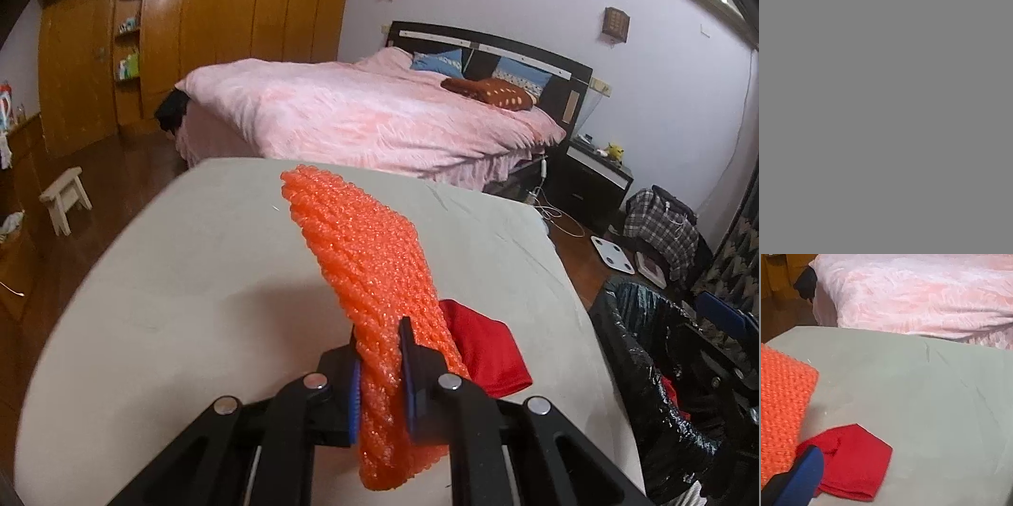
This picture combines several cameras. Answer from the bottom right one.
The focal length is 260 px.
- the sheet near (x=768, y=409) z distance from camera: 22.7 cm
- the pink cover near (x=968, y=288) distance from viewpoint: 73.9 cm
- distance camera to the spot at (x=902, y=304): 69.2 cm
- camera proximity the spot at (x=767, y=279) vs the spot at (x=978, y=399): The spot at (x=978, y=399)
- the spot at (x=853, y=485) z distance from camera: 22.4 cm
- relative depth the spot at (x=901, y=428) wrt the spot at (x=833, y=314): -70.3 cm
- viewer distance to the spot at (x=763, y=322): 246.7 cm
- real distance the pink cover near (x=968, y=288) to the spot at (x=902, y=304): 23.0 cm
